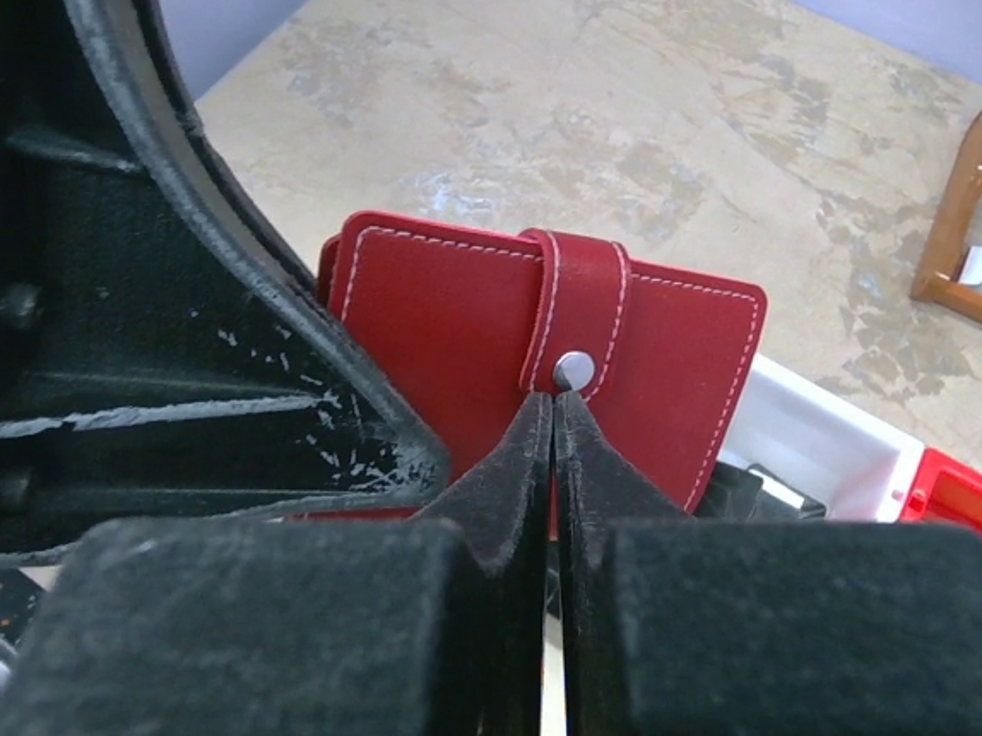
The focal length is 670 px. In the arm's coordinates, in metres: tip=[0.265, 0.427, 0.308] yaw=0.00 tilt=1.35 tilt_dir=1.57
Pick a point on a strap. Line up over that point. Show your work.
Strap: pixel (587, 273)
Going straight down, the gripper lands at: (550, 571)
Offset right in the image ≈ 0.007 m
Offset up in the image ≈ 0.021 m
Image right, in the arm's axes = (cos(yaw), sin(yaw)) = (cos(0.00), sin(0.00)) = (1.000, 0.000)
Image up, in the arm's axes = (-sin(yaw), cos(yaw)) = (0.000, 1.000)
Move = offset right × image right + offset up × image up = 0.007 × (1.000, 0.000) + 0.021 × (0.000, 1.000) = (0.007, 0.021) m
Target = tip + move = (0.265, 0.427) + (0.007, 0.021) = (0.272, 0.448) m
Distance to move = √(0.007² + 0.021²) = 0.022 m
Lined up to begin with (within 0.02 m)? 0.022 ≥ 0.02, so no
